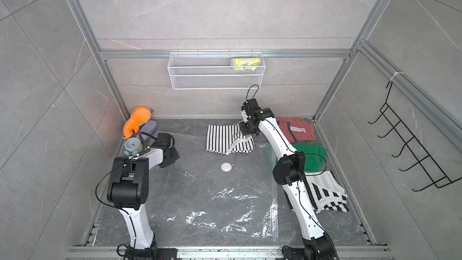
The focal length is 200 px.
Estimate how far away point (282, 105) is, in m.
1.201
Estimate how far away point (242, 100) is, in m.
1.165
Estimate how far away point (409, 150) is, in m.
0.683
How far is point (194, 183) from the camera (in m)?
0.946
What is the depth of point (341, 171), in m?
1.056
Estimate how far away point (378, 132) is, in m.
0.829
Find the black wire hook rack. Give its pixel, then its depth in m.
(409, 140), 0.686 m
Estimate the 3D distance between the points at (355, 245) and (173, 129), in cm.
101.4
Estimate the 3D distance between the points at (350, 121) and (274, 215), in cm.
62.1
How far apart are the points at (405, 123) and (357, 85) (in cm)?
30.9
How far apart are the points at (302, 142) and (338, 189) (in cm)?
29.9
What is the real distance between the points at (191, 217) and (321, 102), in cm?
98.1
